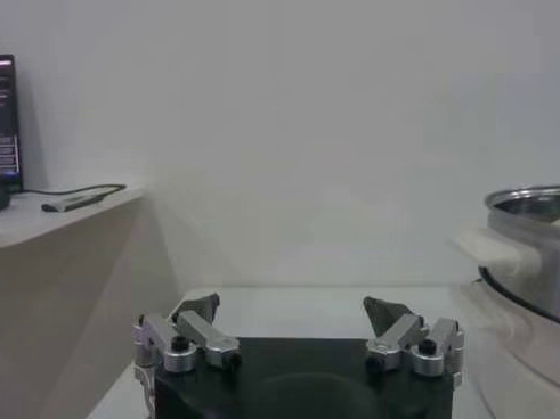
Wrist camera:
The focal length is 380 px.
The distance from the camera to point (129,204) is 72.9cm.
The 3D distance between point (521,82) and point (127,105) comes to 69.7cm.
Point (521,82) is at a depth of 63.5cm.
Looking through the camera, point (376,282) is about 69.9cm away.
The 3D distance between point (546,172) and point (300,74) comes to 46.1cm.
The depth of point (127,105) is 70.2cm.
